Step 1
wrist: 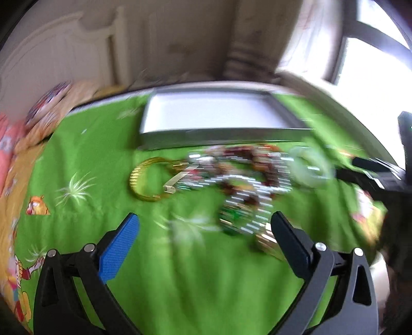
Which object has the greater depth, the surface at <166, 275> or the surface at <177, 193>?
the surface at <177, 193>

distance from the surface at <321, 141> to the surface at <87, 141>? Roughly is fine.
about 477 mm

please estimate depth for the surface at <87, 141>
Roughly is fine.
about 239 mm

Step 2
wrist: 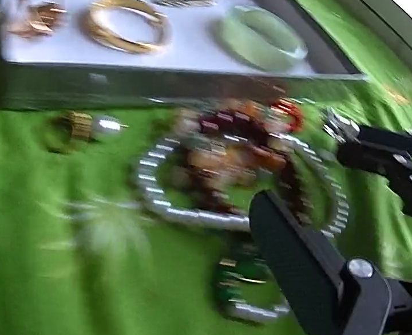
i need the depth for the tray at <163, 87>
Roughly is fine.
about 189 mm

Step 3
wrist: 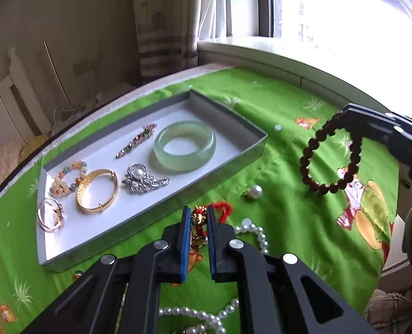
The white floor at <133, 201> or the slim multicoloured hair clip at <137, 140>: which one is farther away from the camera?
the slim multicoloured hair clip

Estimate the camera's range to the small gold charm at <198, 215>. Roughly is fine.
about 116 mm

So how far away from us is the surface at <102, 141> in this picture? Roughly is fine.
about 236 mm

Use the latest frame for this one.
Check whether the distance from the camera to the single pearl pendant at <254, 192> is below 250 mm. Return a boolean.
true

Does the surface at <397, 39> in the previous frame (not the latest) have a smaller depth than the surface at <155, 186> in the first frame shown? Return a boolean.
false

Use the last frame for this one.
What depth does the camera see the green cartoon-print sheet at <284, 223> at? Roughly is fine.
about 148 mm

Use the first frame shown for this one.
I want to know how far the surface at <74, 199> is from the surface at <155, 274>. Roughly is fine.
about 151 mm

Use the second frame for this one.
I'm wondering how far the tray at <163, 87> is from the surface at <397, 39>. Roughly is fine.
about 485 mm

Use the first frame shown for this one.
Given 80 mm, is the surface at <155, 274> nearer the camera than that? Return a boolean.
false

